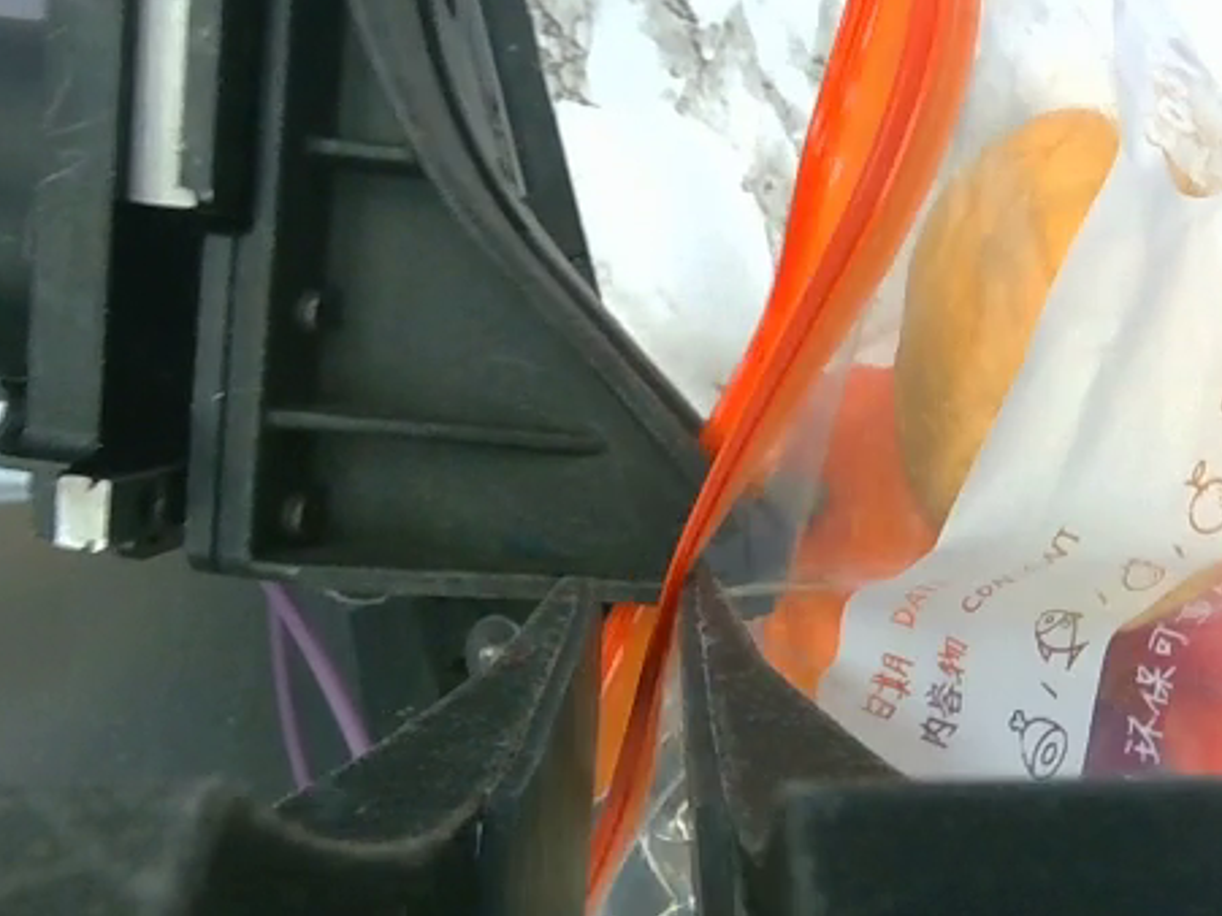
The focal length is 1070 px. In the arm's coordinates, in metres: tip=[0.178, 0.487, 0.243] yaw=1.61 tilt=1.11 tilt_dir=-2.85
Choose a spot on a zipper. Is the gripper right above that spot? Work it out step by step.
Zipper: at (881, 128)
Going straight down, the gripper lands at: (976, 618)
Error right in the picture ≈ 0.037 m, after correcting for the viewing angle (in raw pixels, the point is left of the landing spot)
Error up in the picture ≈ 0.060 m
Picture right, in the arm's axes = (cos(yaw), sin(yaw)) = (cos(1.61), sin(1.61)) = (-0.039, 0.999)
Picture up, in the arm's axes = (-sin(yaw), cos(yaw)) = (-0.999, -0.039)
Move = error right · picture right + error up · picture up = 0.037 · (-0.039, 0.999) + 0.060 · (-0.999, -0.039) = (-0.061, 0.035) m
Goal = tip + move = (0.178, 0.487) + (-0.061, 0.035) = (0.117, 0.522) m
Distance to move = √((-0.061)² + 0.035²) = 0.070 m
Lined up (within 0.02 m)? 0.070 ≥ 0.02, so no
